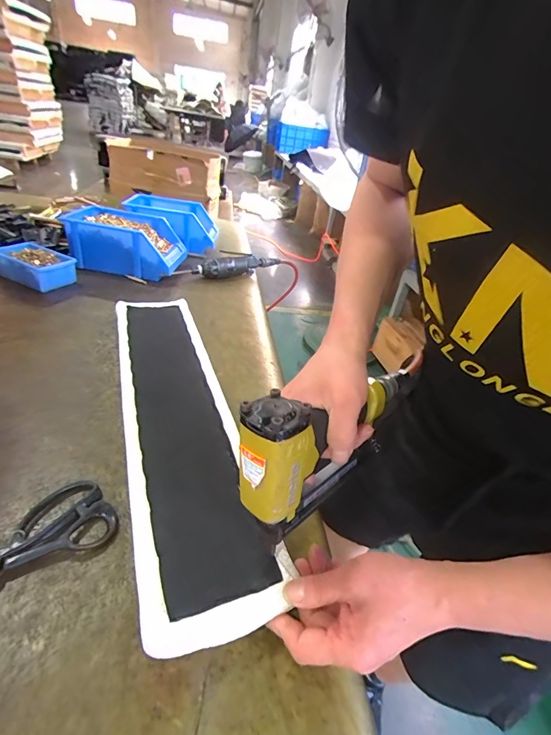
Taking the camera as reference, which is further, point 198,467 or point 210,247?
point 210,247

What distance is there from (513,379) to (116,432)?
16.85 inches

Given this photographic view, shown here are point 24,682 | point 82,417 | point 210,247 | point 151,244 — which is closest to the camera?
point 24,682

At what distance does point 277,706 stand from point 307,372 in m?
0.257

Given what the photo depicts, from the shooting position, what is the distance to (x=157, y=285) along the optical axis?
32.45 inches

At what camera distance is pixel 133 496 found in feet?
1.199

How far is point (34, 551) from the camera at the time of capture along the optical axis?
32.3cm

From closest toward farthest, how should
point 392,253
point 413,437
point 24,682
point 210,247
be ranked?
point 24,682 → point 392,253 → point 413,437 → point 210,247

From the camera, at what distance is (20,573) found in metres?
0.313

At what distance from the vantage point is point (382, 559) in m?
0.285

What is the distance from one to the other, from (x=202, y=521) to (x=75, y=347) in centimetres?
39.7

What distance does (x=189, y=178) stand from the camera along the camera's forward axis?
219.8 centimetres

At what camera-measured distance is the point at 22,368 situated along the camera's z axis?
1.726 ft

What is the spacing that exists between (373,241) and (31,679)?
0.464m

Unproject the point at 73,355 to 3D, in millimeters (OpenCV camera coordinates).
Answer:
(-318, -19, 574)

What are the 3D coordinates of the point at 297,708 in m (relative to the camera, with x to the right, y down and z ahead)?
(0.017, 0.255, 0.273)

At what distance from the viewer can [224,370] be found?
60.3 cm

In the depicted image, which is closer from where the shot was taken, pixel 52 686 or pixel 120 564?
pixel 52 686

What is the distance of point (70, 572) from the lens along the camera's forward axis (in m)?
0.325

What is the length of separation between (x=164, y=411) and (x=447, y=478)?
1.257 ft

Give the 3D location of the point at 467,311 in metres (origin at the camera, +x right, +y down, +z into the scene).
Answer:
(0.134, -0.039, 0.255)

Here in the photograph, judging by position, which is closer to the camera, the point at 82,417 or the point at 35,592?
the point at 35,592

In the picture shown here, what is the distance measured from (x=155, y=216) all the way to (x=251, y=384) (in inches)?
23.00
